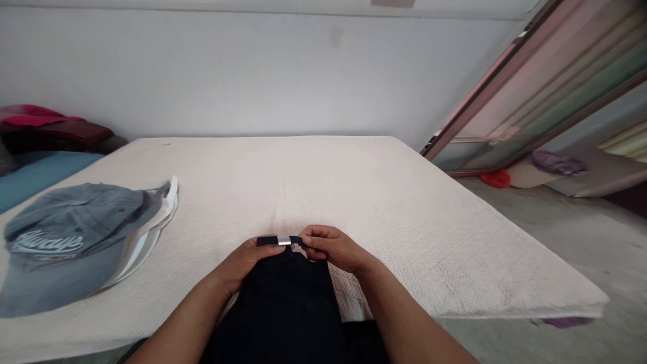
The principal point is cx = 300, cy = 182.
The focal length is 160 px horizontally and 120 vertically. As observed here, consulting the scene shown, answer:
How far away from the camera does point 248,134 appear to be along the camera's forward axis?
807 millimetres

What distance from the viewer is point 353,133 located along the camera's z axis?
900 millimetres

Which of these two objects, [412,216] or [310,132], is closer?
[412,216]

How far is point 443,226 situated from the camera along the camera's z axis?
40.3cm

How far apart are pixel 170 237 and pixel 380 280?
43.2 cm

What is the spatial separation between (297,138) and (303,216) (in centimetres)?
58.1

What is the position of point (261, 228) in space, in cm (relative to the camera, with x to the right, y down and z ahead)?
(-9.4, 14.7, 38.4)

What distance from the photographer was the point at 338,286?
11.48 inches

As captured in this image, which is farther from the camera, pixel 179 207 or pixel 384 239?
pixel 179 207

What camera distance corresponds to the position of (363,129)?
2.917 feet

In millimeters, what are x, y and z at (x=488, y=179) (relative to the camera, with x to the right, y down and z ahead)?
(1440, -34, 1225)

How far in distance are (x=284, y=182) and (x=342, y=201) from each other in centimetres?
19.7

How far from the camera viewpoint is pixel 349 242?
0.246 meters

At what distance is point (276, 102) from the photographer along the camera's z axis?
2.433 ft

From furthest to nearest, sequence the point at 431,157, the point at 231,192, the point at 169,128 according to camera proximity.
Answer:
the point at 431,157 → the point at 169,128 → the point at 231,192

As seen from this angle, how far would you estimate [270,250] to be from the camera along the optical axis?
234 mm

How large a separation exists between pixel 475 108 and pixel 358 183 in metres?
0.807

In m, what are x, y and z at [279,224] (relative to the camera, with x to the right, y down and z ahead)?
(-0.050, 0.139, 0.394)

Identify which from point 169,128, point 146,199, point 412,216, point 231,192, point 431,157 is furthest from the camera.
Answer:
point 431,157

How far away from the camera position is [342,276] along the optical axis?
305 mm

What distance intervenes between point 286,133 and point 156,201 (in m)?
0.673

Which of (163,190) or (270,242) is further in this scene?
(163,190)

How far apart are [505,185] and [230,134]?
1.959 meters
